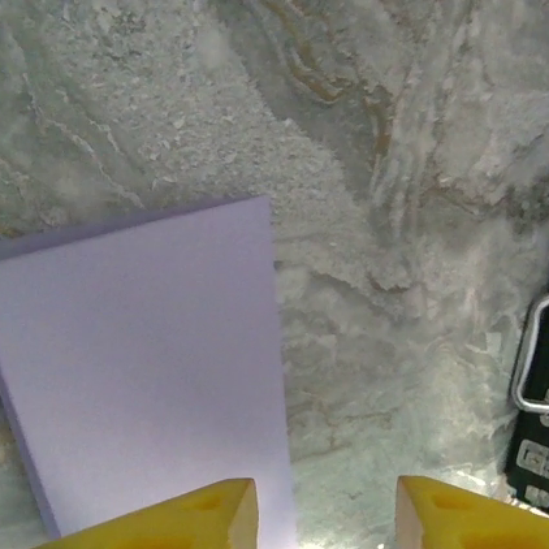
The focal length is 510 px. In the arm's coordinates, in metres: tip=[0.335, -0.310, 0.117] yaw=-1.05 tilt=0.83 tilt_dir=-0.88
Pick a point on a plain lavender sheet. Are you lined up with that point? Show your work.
Plain lavender sheet: at (130, 328)
Where the gripper would land, going straight down: (95, 362)
Offset right in the picture ~ 0.012 m
Offset up in the picture ~ 0.008 m
Picture right, in the arm's axes = (cos(yaw), sin(yaw)) = (cos(-1.05), sin(-1.05)) = (0.498, -0.867)
Picture up, in the arm's axes = (-sin(yaw), cos(yaw)) = (0.867, 0.498)
Move = offset right * picture right + offset up * picture up = 0.012 * (0.498, -0.867) + 0.008 * (0.867, 0.498) = (0.013, -0.006) m
Goal = tip + move = (0.335, -0.310) + (0.013, -0.006) = (0.348, -0.316) m
Distance to move = sqrt(0.013**2 + (-0.006)**2) = 0.014 m
Lined up (within 0.02 m)? 0.014 < 0.02, so yes
